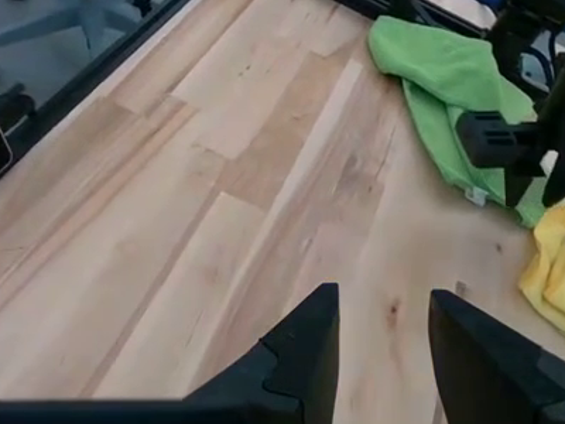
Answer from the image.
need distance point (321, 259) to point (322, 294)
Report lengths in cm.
28.4 centimeters
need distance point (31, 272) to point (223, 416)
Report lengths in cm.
33.3 centimeters
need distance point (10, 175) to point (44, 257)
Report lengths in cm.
7.3 centimeters
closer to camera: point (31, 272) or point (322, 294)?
point (322, 294)
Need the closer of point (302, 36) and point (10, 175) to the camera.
point (10, 175)
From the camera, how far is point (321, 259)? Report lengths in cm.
37.8 centimeters
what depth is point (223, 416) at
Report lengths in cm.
3.5 centimeters
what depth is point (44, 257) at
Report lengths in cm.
33.2 centimeters
